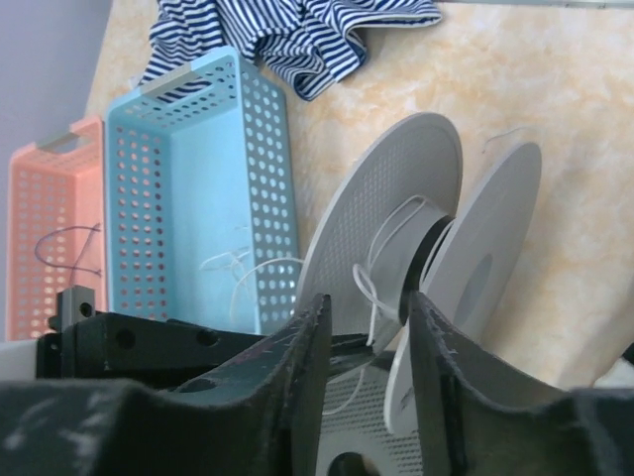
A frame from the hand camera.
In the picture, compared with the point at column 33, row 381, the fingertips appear higher.
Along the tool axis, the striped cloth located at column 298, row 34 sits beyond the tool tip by 40 centimeters.
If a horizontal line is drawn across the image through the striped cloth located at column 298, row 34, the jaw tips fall below it.
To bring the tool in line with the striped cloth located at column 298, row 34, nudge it left.
